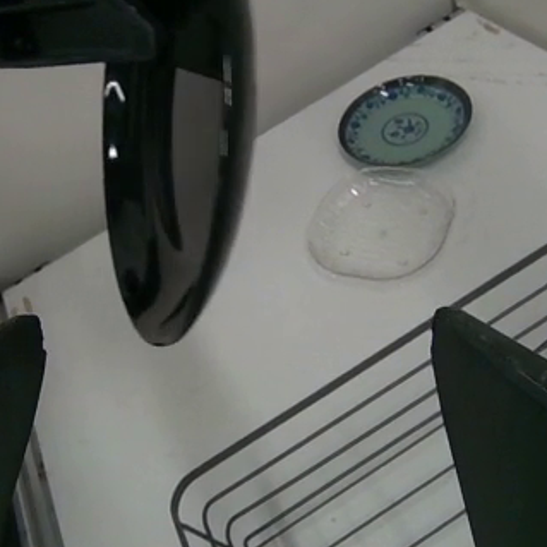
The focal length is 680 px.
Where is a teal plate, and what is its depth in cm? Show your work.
Location: (407, 120)
Edges: (342, 120), (470, 120)
Apparent span = 470 - 342 = 128 px
Actual span ~ 14.6 cm
Distance from the camera = focal length * actual span / apparent span = 680 * 14.6 / 128 = 77.6 cm
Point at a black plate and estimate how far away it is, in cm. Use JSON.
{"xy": [179, 108], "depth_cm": 24.4}
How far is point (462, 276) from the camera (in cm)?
62.1
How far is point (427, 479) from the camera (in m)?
0.515
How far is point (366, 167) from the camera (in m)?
0.754
